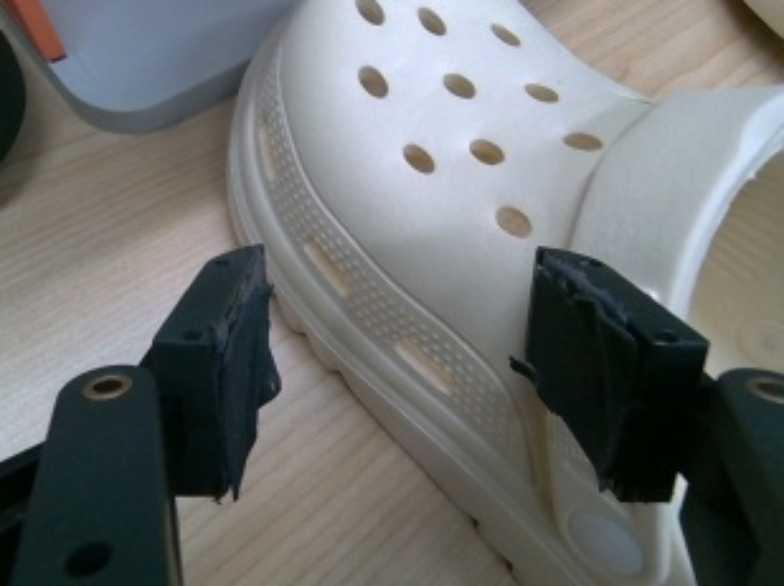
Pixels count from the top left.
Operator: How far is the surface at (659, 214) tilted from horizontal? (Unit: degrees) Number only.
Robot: 52
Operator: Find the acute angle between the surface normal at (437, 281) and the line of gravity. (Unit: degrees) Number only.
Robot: 51
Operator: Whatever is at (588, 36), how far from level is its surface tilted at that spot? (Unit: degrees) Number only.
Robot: 0
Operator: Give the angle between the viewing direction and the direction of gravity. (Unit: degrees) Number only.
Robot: 27
